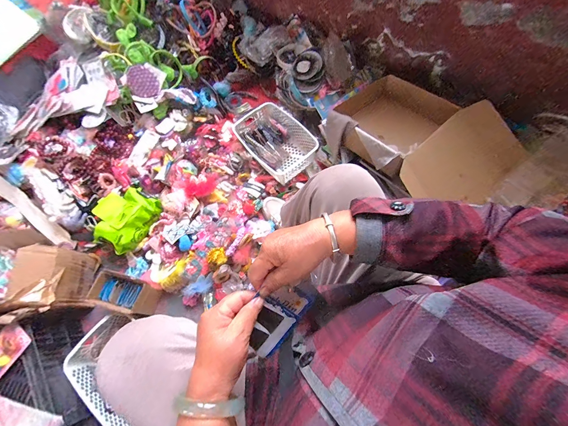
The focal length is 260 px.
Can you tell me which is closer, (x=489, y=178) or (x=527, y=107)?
(x=489, y=178)

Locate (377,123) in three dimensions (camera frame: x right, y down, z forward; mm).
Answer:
(366, -350, 1013)

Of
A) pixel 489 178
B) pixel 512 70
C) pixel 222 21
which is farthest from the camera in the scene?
pixel 222 21

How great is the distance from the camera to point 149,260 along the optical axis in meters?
0.82

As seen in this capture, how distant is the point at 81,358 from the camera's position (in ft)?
2.27

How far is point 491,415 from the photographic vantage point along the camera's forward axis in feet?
0.48

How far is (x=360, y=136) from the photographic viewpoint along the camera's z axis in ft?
2.51

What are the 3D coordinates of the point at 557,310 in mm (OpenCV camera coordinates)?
(183, 66, 173)

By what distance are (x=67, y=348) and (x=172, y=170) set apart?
0.58 meters

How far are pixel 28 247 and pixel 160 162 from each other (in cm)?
44.3

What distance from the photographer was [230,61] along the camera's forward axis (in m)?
1.14

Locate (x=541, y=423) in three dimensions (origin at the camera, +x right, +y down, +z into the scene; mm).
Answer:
(130, 107, 131)

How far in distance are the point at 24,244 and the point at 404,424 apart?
876 mm

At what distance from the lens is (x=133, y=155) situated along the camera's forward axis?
0.94 m

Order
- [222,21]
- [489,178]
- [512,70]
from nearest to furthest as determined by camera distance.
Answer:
1. [489,178]
2. [512,70]
3. [222,21]

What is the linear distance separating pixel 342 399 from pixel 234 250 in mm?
590

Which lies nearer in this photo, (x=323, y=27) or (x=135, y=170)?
(x=135, y=170)

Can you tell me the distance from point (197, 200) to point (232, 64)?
2.263 feet

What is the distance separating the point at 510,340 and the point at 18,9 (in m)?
1.82

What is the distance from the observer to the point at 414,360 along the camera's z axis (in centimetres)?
18.7

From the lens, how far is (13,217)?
0.89m

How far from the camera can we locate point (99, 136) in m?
0.92

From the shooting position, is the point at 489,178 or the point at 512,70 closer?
the point at 489,178
